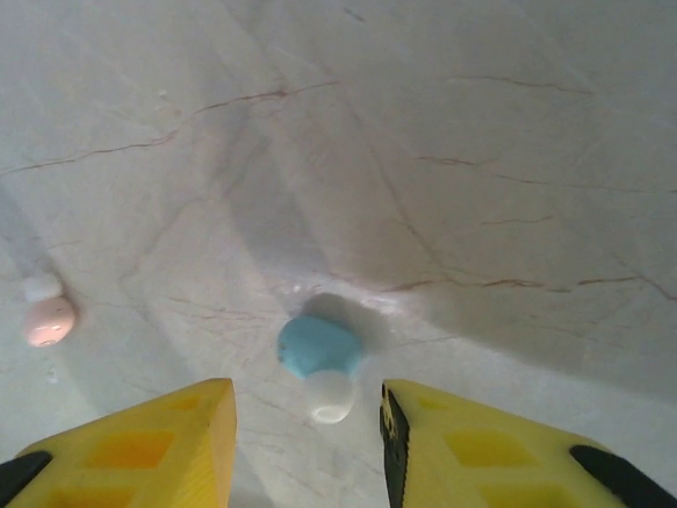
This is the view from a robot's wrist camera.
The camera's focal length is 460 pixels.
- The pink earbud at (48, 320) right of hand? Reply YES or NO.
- NO
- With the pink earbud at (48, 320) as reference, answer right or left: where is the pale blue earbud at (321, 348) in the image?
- right
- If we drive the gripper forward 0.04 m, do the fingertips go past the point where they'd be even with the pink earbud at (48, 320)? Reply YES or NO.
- NO
